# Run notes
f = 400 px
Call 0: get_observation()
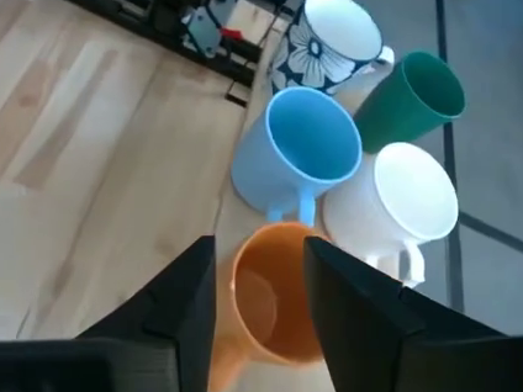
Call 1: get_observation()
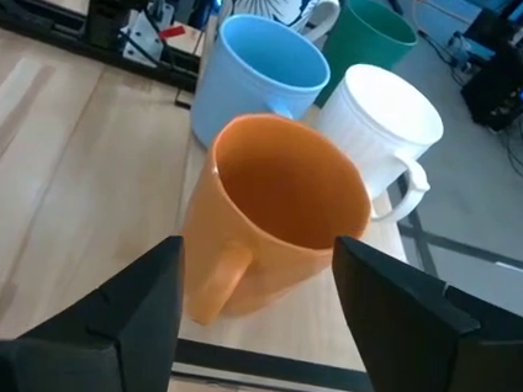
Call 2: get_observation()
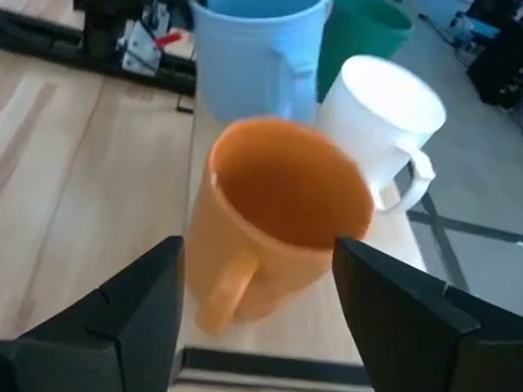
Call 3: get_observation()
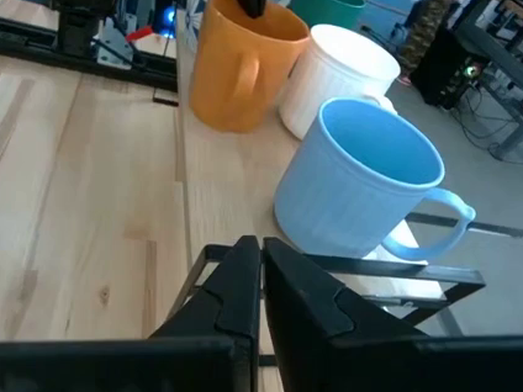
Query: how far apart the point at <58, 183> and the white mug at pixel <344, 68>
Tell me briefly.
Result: Best guess: 32.2 centimetres.
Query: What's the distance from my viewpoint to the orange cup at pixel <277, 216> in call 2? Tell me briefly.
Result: 25.2 centimetres, roughly.
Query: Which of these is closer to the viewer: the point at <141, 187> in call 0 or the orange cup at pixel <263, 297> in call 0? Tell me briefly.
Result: The orange cup at pixel <263, 297> in call 0, it seems.
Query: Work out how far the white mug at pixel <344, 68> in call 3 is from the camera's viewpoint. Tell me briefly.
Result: Close to 32.6 centimetres.
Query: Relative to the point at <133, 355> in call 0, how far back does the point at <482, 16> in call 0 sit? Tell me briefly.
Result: Depth difference is 301.4 centimetres.
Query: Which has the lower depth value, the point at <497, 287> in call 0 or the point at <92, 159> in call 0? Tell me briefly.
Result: The point at <92, 159> in call 0 is the nearer one.
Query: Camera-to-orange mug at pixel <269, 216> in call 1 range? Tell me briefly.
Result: Depth: 25.3 centimetres.
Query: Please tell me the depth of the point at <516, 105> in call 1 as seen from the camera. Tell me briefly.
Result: Close to 313.5 centimetres.
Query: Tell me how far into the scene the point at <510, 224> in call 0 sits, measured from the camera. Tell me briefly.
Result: 219.5 centimetres.
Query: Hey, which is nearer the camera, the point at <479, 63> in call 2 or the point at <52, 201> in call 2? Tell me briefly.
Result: Pretty sure it's the point at <52, 201> in call 2.
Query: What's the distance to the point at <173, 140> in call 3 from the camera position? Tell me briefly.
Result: Close to 55.1 centimetres.
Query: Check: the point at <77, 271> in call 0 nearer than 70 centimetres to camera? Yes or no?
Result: yes
